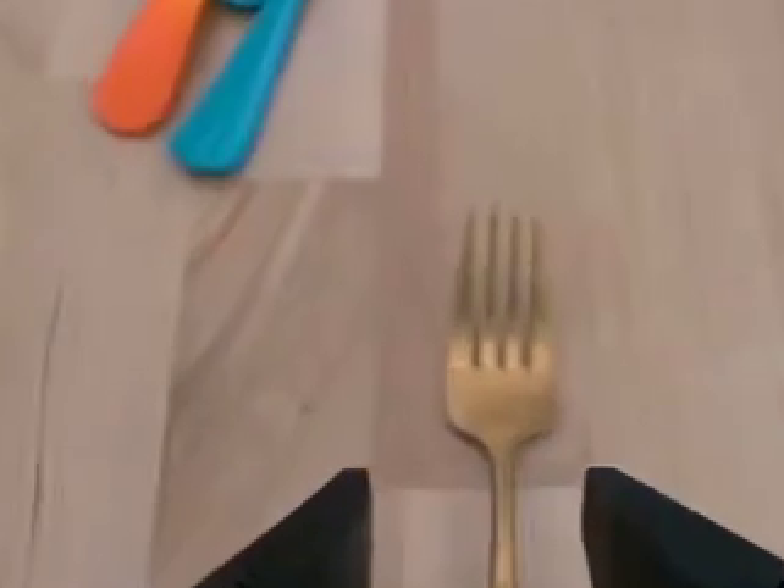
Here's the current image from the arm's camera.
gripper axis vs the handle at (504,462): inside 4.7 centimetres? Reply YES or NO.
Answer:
YES.
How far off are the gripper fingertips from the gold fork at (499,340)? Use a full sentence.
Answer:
The distance separating the gold fork at (499,340) from the fingertips is 7.4 centimetres.
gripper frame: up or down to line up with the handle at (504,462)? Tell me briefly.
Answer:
Move down.
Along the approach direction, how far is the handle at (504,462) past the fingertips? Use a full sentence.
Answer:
The forward distance from the fingertips along the approach axis to the handle at (504,462) is 5.2 centimetres.
